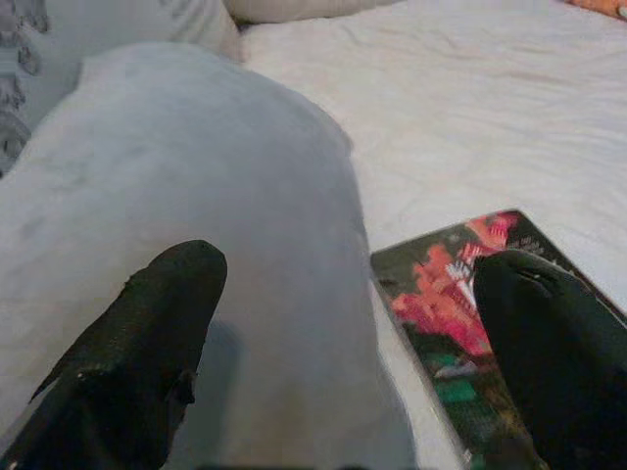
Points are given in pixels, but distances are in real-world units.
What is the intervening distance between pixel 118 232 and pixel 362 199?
0.31 meters

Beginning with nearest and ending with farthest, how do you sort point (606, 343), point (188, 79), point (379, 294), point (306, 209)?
1. point (606, 343)
2. point (306, 209)
3. point (188, 79)
4. point (379, 294)

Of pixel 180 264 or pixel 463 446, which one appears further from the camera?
pixel 463 446

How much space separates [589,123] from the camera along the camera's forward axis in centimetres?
50.0

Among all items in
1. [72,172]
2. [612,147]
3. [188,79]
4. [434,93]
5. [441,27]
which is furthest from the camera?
[441,27]

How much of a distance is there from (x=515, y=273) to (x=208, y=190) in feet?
0.45

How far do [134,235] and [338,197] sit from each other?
0.15 meters

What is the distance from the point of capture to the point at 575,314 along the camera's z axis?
0.227ft

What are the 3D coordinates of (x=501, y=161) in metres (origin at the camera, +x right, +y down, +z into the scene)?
(0.215, -0.090, 0.461)

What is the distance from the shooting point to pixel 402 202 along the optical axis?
16.65 inches

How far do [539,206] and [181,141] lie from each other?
352 mm

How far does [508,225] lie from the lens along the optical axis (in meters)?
0.36

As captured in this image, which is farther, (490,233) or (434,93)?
(434,93)

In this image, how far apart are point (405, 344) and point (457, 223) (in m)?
0.15

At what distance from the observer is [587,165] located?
437mm

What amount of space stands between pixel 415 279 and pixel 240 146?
18.9 centimetres

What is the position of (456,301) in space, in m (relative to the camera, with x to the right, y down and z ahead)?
(0.110, 0.049, 0.313)

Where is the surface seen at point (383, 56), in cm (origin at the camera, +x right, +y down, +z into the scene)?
(12.9, -34.4, 75.1)

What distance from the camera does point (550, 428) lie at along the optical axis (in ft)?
0.23

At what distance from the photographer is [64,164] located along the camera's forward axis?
18.4 cm

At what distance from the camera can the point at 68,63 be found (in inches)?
13.68

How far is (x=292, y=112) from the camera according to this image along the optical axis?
295 mm

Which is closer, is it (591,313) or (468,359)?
(591,313)
